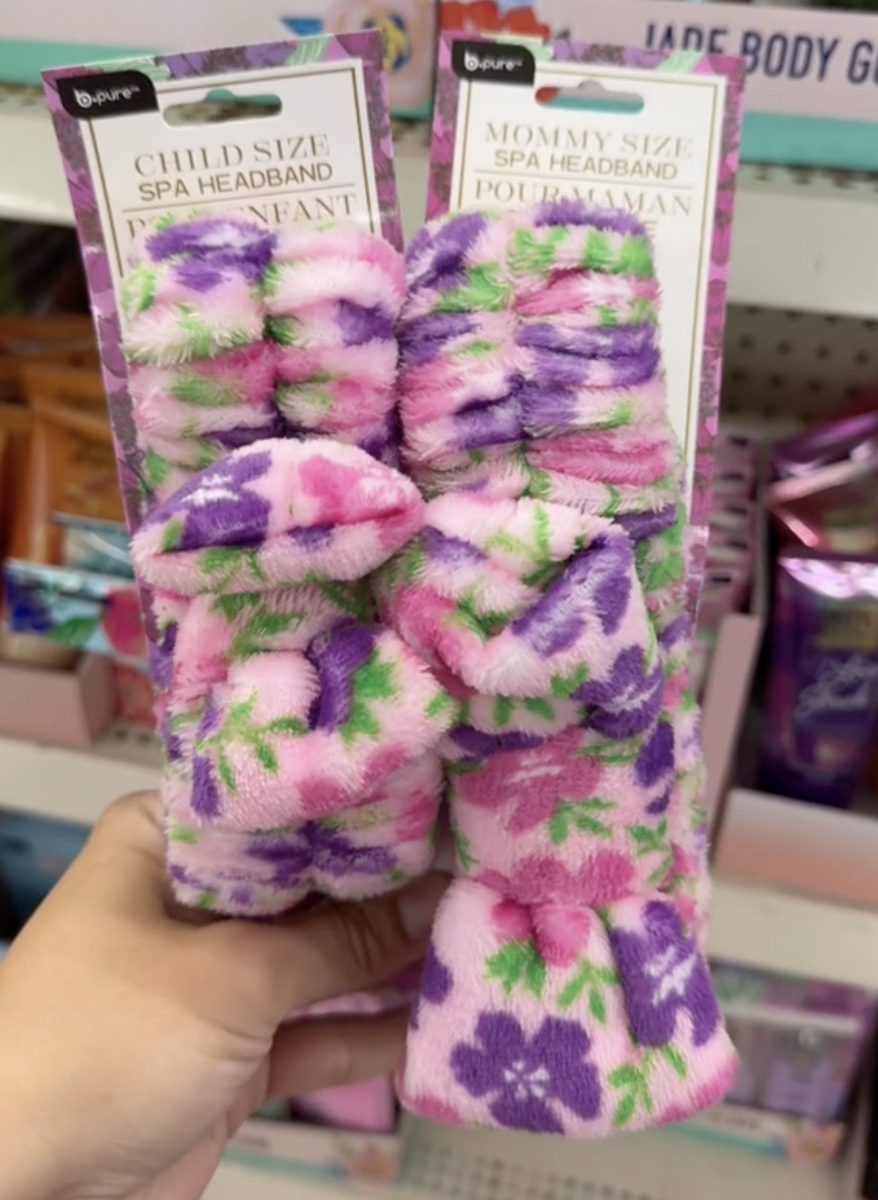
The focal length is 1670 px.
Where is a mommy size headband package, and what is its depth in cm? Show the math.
Location: (564, 575)
Opposite edges: (564, 1129), (572, 46)
Size in the image = sqrt((572 - 564)**2 + (1129 - 46)**2) = 1083 px
Physical size ~ 24.5 cm
Depth = focal length * physical size / size in the image = 1670 * 24.5 / 1083 = 37.8 cm
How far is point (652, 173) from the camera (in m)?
0.412
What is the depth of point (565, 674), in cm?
34.5
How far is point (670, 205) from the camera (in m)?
0.415
